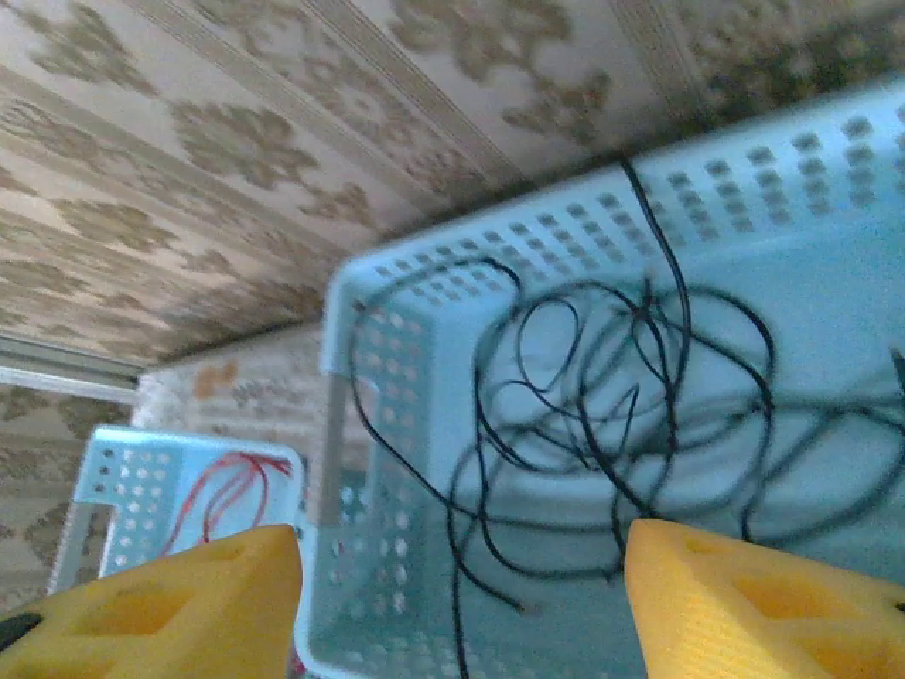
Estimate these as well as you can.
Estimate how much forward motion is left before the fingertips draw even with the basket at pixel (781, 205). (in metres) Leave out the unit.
0.162

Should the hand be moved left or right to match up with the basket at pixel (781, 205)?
right

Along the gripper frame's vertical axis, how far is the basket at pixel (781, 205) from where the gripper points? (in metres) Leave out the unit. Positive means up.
0.025

